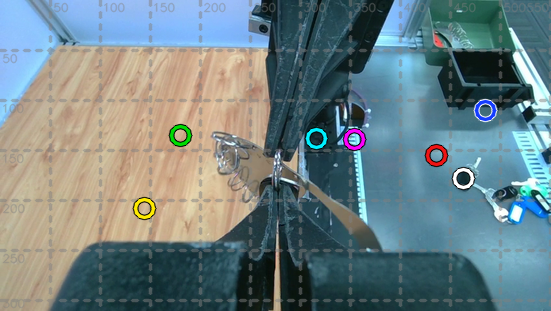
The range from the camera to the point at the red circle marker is 23.2 in.
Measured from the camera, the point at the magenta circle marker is 24.1 in away.
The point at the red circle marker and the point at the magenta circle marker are 6.8 in apart.
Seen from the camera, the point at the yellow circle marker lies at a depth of 21.5 in.
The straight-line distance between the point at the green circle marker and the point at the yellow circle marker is 7.0 in.
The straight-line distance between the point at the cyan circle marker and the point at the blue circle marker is 15.9 in.
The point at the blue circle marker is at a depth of 25.3 in.
